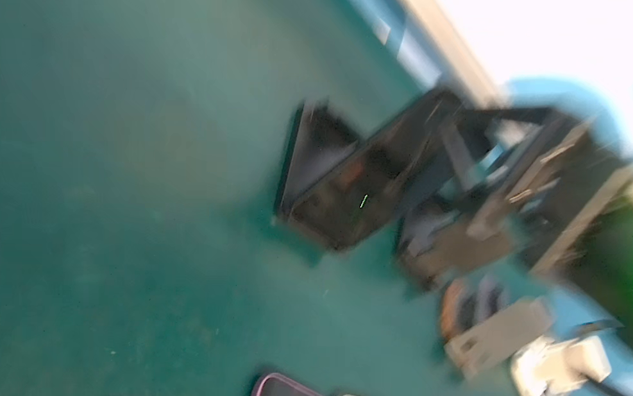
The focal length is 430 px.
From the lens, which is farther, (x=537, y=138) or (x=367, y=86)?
(x=367, y=86)

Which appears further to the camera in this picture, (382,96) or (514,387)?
(514,387)

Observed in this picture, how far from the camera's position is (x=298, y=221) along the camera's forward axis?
324 mm

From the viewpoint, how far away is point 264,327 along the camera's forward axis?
0.30 metres

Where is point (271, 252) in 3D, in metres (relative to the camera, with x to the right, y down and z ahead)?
(-0.031, 0.037, 0.313)

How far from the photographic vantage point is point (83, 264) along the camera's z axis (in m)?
0.23

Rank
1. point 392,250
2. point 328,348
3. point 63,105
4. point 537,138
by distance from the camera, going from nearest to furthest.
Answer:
point 537,138 < point 63,105 < point 328,348 < point 392,250

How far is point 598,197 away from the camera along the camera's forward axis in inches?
6.30

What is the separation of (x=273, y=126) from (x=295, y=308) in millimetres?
130

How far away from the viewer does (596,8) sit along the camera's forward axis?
1.460 ft

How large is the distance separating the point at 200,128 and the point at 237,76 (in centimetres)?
5.6

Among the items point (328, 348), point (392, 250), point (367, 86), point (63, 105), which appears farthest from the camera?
point (367, 86)

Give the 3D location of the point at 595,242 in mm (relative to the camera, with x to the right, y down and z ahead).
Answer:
(117, 17, 174)

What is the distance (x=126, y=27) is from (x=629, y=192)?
281mm

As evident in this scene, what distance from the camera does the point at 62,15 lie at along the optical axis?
246 millimetres

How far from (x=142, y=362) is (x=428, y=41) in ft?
1.43

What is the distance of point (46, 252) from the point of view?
21.8 centimetres

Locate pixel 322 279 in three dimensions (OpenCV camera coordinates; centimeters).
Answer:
(0.6, 6.0, 34.2)

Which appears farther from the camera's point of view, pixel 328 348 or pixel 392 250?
pixel 392 250

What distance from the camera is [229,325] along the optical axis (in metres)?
0.28

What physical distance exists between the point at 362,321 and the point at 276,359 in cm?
9.3

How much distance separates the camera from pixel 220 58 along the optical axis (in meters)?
0.32
